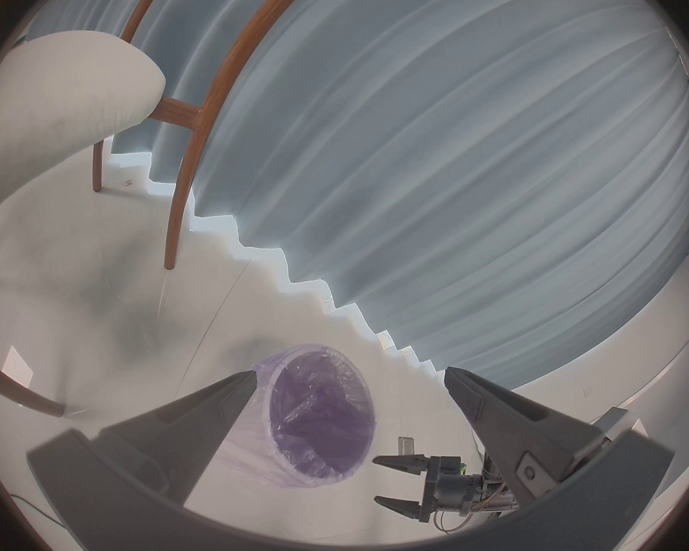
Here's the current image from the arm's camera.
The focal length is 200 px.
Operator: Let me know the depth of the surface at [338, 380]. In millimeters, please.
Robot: That's 368 millimeters.
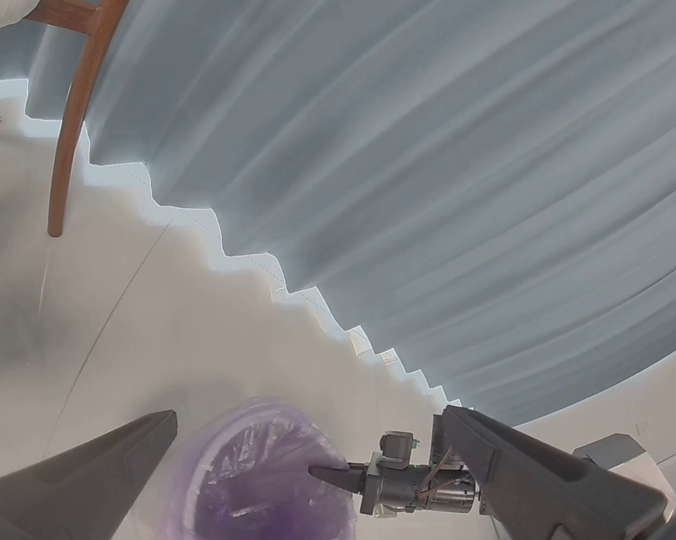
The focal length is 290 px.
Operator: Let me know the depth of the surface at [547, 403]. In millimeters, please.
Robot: That's 1363 millimeters.
